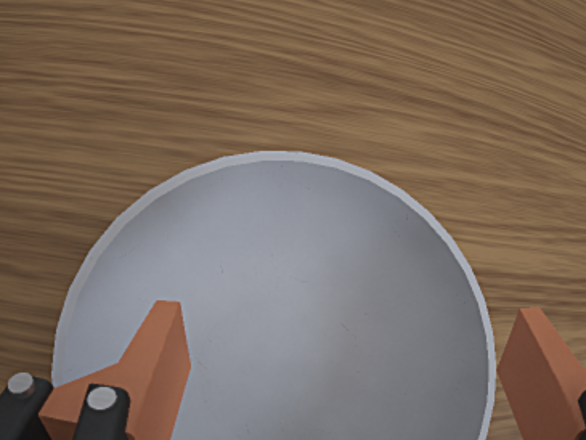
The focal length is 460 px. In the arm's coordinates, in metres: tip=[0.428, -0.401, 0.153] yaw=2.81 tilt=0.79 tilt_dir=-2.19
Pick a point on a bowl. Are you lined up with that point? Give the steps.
Bowl: at (294, 366)
Going straight down, the gripper lands at: (276, 340)
Error right in the image ≈ 0.007 m
Error up in the image ≈ -0.009 m
Image right, in the arm's axes = (cos(yaw), sin(yaw)) = (cos(2.81), sin(2.81)) = (-0.946, 0.326)
Image up, in the arm's axes = (-sin(yaw), cos(yaw)) = (-0.326, -0.946)
Move = error right · image right + error up · image up = 0.007 · (-0.946, 0.326) + (-0.009) · (-0.326, -0.946) = (-0.004, 0.011) m
New position = tip + move = (0.428, -0.401) + (-0.004, 0.011) = (0.424, -0.390) m
Length of the move = √((-0.004)² + 0.011²) = 0.012 m
Lined up (within 0.02 m)? 0.012 < 0.02, so yes
